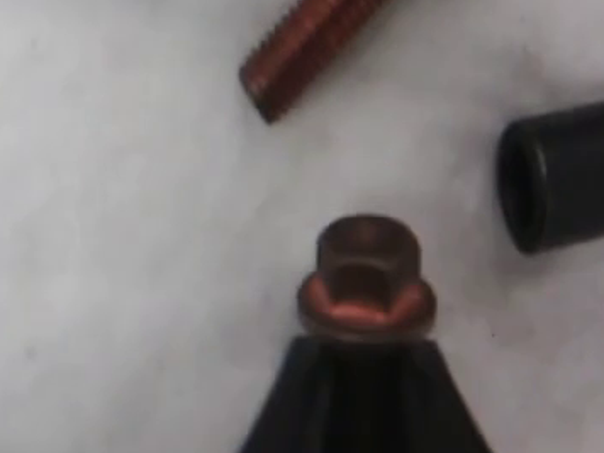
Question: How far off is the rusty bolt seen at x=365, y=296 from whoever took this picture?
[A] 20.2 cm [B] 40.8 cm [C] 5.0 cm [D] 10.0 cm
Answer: [D] 10.0 cm

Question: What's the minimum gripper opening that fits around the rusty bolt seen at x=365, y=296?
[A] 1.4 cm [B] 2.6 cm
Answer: [A] 1.4 cm

